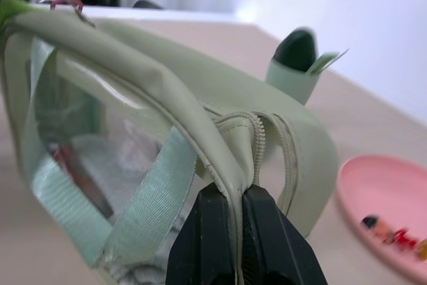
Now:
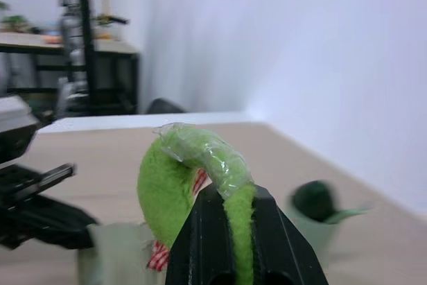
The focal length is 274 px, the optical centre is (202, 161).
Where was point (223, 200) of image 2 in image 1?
on the gripper
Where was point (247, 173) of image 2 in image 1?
moved
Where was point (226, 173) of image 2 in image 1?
moved
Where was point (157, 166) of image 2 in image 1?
out of view
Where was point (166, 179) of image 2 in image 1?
out of view
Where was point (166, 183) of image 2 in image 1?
out of view
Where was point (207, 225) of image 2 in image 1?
on the gripper
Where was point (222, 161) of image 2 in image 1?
moved
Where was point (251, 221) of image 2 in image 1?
on the gripper
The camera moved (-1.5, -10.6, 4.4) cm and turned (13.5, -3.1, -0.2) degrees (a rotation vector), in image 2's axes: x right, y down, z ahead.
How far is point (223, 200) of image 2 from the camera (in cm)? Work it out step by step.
In image 1: it moves with the camera, so can't triangulate
Estimated depth ≈ 7.4 cm
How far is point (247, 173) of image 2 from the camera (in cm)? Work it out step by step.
In image 1: it moved, so can't triangulate
Estimated depth ≈ 7.9 cm
